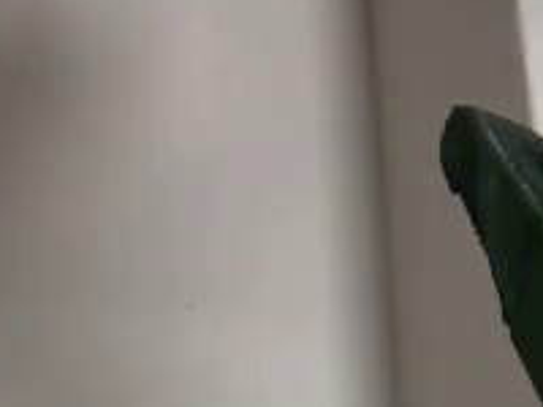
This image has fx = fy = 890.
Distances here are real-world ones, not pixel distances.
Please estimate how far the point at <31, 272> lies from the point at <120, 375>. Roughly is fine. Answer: Around 0.06m.
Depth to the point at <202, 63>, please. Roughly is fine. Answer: Around 0.46m.
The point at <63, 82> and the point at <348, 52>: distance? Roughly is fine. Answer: Around 0.15m.
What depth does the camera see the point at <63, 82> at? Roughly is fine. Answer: Around 0.44m.
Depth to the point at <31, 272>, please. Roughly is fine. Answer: Around 0.41m.
